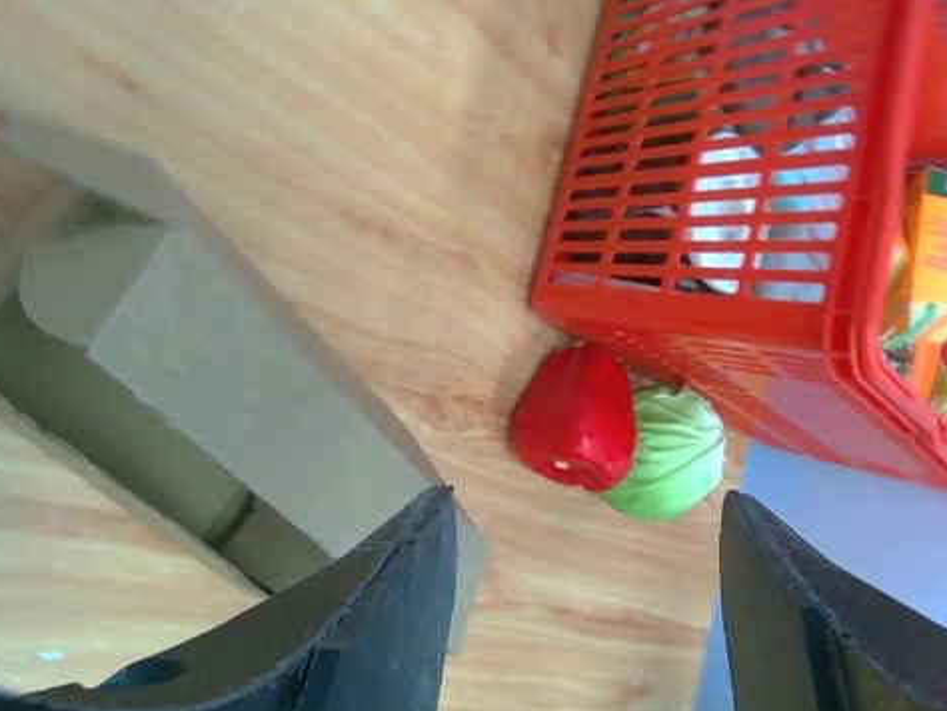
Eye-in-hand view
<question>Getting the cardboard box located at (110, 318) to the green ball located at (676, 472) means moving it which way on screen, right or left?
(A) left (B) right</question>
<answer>(B) right</answer>
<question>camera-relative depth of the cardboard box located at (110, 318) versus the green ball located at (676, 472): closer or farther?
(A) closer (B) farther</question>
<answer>(A) closer</answer>
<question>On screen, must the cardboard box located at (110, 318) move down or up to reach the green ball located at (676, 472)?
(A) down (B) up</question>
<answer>(A) down</answer>
